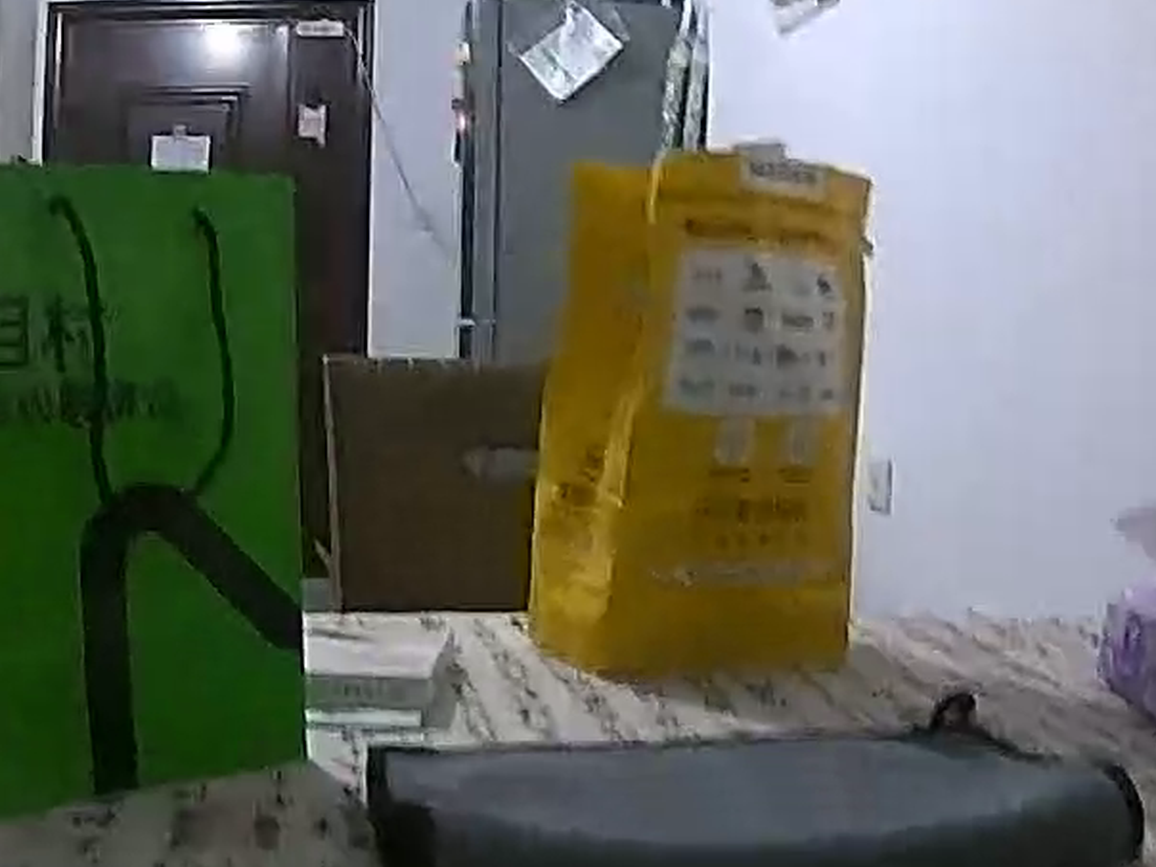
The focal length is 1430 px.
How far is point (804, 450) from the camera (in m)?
0.84
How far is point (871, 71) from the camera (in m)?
2.25
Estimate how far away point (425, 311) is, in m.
4.92
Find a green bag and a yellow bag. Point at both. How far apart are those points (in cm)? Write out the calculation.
Green bag: at (94, 355), depth ≈ 58.2 cm
Yellow bag: at (712, 337), depth ≈ 80.1 cm
Offset across the image ≈ 30.4 cm
Depth offset = 80.1 - 58.2 = 21.9 cm
Straight-line distance = sqrt(offset across the image^2 + depth offset^2) = sqrt(30.4^2 + 21.9^2) = 37.5 cm
